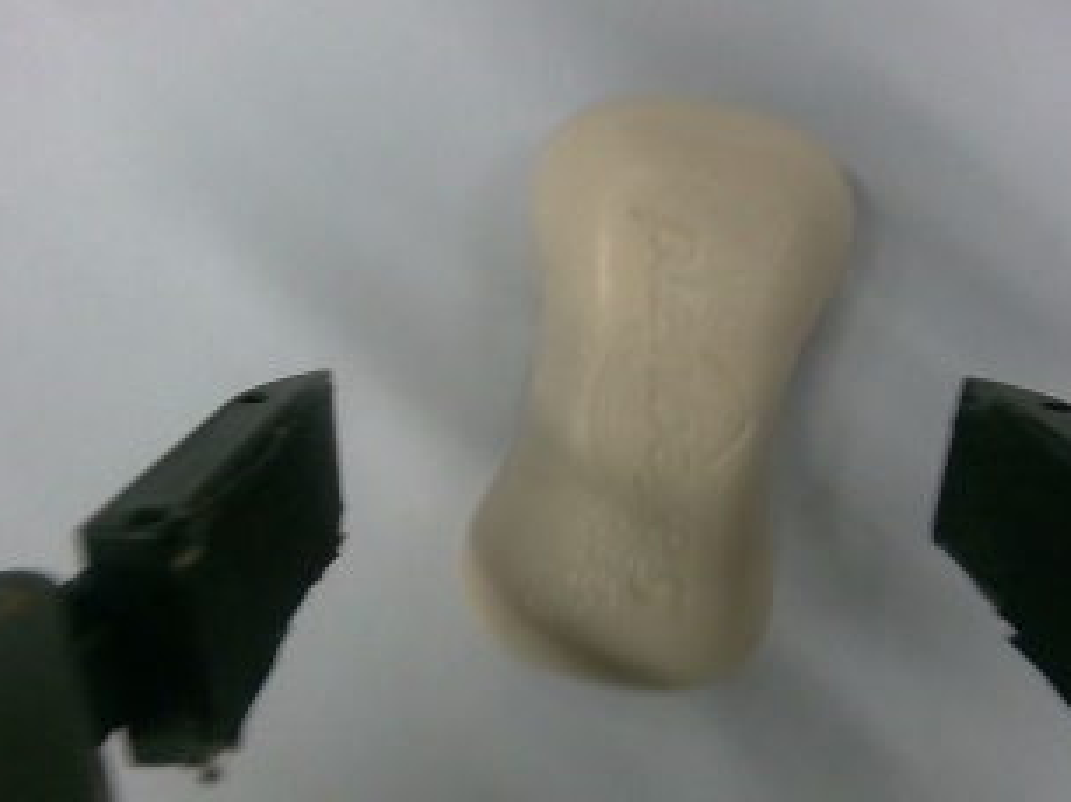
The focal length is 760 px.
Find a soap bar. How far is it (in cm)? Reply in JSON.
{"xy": [670, 390], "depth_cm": 11.2}
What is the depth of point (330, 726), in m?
0.15
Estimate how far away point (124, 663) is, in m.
0.06
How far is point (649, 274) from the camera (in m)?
0.11
